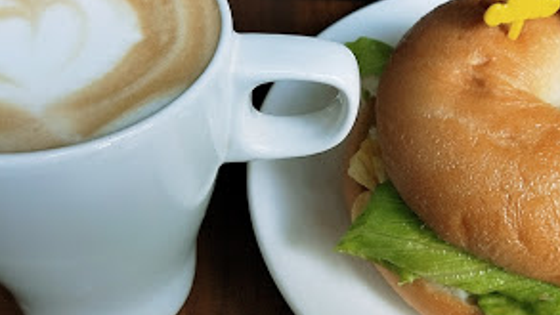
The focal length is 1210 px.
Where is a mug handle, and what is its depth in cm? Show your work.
Pixel: (299, 69)
Endpoints: (226, 157), (344, 46)
Apparent size = √((344 - 226)² + (157 - 46)²) = 162 px
True size ≈ 4.0 cm
Distance from the camera = focal length · true size / apparent size = 1210 · 4.0 / 162 = 29.9 cm
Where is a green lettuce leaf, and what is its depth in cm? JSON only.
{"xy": [471, 277], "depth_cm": 32.0}
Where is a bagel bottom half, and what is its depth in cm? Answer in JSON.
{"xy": [469, 312], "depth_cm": 32.2}
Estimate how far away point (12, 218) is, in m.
0.264
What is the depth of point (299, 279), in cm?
32.6
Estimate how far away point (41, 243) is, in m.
0.272
